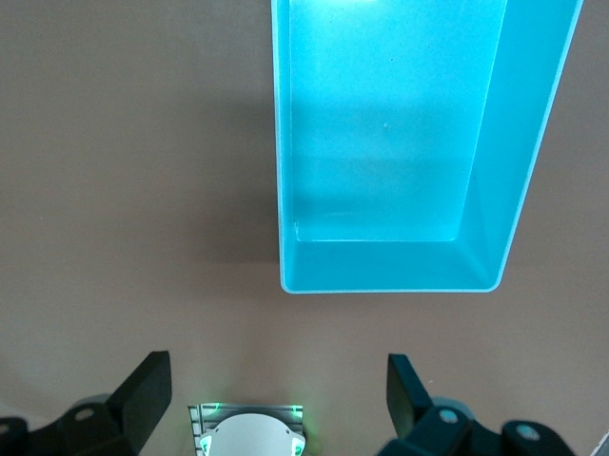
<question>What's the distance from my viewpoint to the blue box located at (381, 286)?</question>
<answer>I'd estimate 0.402 m.</answer>
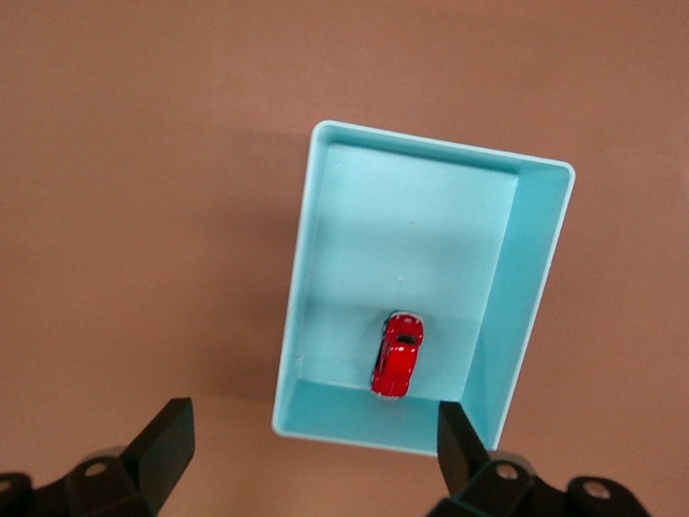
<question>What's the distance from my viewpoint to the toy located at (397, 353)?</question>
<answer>I'd estimate 0.478 m.</answer>
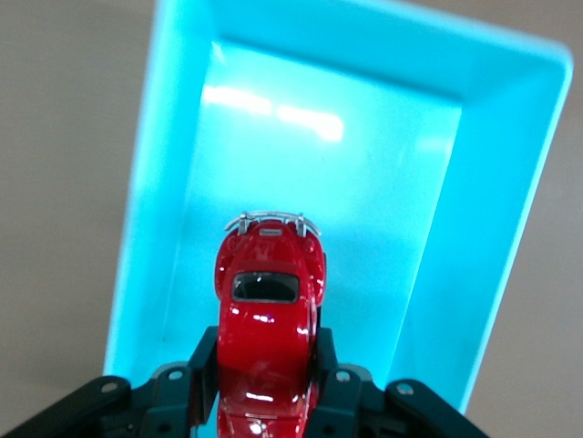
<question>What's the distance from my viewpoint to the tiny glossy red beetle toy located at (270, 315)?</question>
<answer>I'd estimate 0.128 m.</answer>
